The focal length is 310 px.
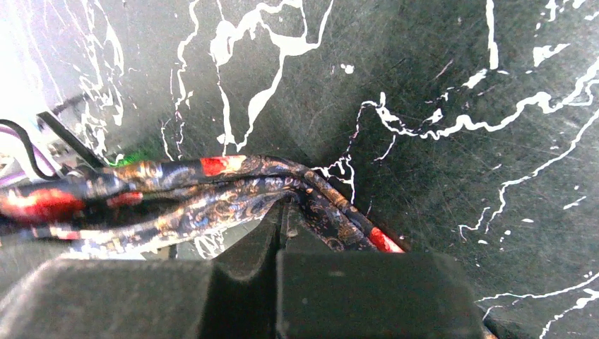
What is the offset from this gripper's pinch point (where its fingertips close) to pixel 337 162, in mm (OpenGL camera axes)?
(23, 22, 24)

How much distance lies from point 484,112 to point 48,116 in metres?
0.37

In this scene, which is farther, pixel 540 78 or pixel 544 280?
pixel 544 280

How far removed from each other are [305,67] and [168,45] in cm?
7.8

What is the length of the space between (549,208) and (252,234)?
90mm

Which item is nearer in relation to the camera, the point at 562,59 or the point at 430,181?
the point at 562,59

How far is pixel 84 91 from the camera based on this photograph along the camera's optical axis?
8.87 inches

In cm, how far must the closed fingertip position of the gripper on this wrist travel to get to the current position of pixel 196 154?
6.9

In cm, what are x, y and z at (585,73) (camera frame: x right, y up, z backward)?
(6.6, 2.3, -7.0)

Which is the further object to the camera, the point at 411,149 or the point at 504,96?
the point at 411,149

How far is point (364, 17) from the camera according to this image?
91 mm

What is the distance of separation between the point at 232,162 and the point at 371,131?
0.06 meters

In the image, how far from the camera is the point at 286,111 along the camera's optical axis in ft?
0.41

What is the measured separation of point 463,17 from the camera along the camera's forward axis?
0.08 meters

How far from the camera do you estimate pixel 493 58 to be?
0.258ft

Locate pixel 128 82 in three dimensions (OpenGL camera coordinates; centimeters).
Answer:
(-10.3, 5.5, -18.3)

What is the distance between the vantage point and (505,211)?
97 millimetres

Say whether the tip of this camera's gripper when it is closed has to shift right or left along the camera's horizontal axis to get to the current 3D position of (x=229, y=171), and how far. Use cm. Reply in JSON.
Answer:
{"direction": "left", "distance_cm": 2.2}

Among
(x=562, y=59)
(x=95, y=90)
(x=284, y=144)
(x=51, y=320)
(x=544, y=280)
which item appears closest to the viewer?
(x=51, y=320)

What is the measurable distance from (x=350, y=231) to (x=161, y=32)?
128 millimetres

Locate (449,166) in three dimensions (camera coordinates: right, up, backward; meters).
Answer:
(0.049, 0.002, -0.100)

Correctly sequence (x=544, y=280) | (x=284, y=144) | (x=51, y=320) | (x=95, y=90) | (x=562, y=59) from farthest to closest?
(x=95, y=90) > (x=284, y=144) > (x=544, y=280) > (x=562, y=59) > (x=51, y=320)

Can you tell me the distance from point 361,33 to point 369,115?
0.03 meters

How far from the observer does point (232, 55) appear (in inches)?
5.02

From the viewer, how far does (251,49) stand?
0.12 meters

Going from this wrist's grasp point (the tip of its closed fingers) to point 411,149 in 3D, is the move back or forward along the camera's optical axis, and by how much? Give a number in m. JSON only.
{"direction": "back", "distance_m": 0.045}

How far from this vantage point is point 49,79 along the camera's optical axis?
0.25 metres
